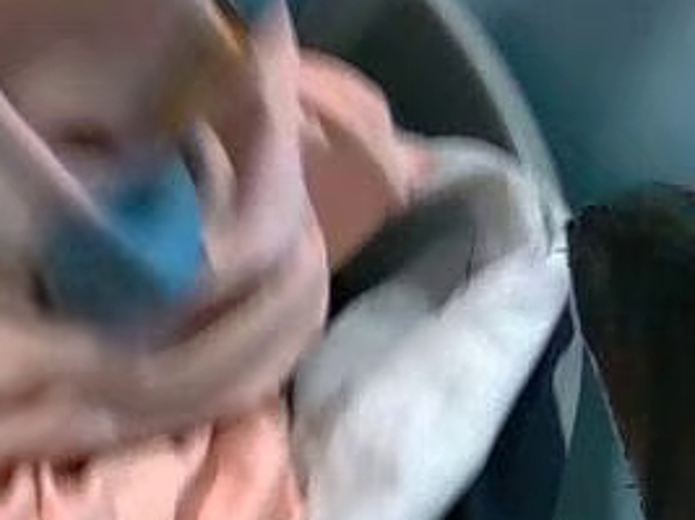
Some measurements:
Could you tell me how far apart point (456, 305) and point (620, 102) really are (mm)? Digits only. 150
Quick one: depth of point (363, 323) (mm)? Digits only. 271
Which object, point (425, 248) or point (316, 258), has more distance to the camera? point (425, 248)
Say how far point (394, 217) is from point (316, 258). Measure in mm. Digits only. 63
Which object lies further away from the lens, point (118, 466) or point (456, 305)? point (456, 305)
Determine whether point (620, 102) is positioned at a distance of less than 910 millimetres from the camera. yes
Distance from point (118, 466) to point (425, 248) (mm)? Digits only. 121
Range to point (394, 217) (mm)? Digits only. 292
